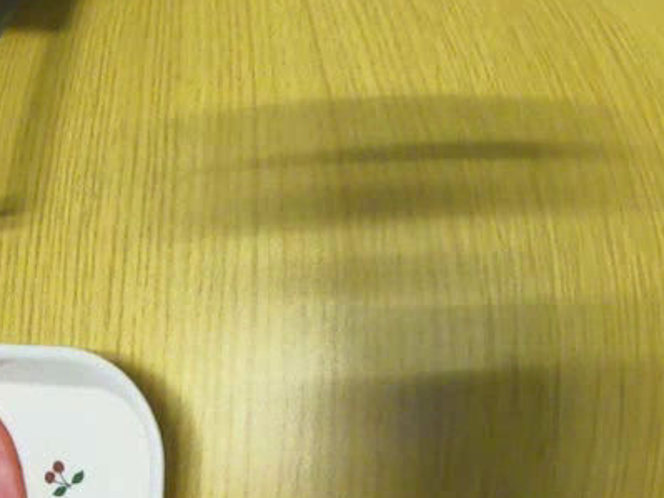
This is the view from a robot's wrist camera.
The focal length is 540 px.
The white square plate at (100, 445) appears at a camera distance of 4.9 in.
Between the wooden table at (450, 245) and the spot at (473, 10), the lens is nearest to the wooden table at (450, 245).
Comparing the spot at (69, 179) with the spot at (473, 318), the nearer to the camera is the spot at (473, 318).
